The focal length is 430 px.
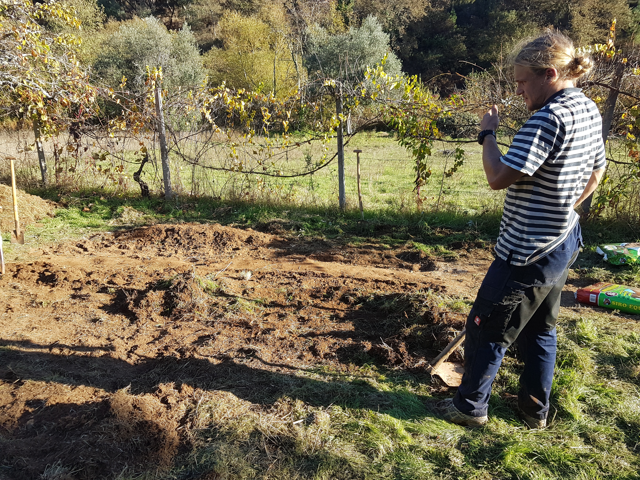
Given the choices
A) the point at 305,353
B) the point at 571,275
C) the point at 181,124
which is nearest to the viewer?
the point at 305,353

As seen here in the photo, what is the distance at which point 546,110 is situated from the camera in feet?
6.61

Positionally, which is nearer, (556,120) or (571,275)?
(556,120)

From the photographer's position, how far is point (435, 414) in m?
2.75

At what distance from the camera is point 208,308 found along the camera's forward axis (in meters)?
4.09

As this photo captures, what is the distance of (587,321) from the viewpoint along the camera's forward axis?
149 inches

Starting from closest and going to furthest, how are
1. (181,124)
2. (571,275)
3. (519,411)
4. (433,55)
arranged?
(519,411), (571,275), (181,124), (433,55)

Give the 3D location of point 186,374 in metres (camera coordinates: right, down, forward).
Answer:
(-0.97, 0.97, 3.11)

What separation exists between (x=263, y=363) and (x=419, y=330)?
52.8 inches

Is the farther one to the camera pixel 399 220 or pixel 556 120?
pixel 399 220

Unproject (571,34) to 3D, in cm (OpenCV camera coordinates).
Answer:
(1414, -1157, 2411)

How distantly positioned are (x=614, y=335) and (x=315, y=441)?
280cm

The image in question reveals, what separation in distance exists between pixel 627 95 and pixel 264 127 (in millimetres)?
5486

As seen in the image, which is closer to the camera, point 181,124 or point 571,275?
point 571,275

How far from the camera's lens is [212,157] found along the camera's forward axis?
877 cm

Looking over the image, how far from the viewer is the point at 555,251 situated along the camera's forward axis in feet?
7.26

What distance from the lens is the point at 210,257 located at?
5.68 meters

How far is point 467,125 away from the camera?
20.9 ft

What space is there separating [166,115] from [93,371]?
6.03 m

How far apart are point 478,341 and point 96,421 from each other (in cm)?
231

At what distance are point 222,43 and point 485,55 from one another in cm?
1929

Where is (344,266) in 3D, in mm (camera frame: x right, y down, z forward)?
(294, 325, 5195)

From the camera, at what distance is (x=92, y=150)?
10070 millimetres
